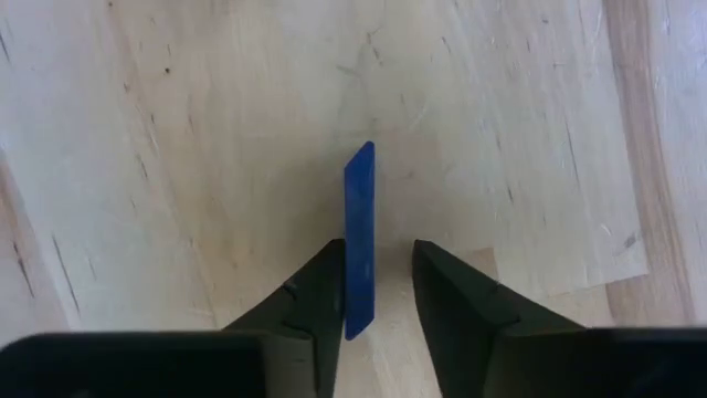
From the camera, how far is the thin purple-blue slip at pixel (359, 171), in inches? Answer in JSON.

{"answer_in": 3}

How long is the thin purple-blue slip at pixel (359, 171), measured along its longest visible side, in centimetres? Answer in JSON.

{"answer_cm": 5}

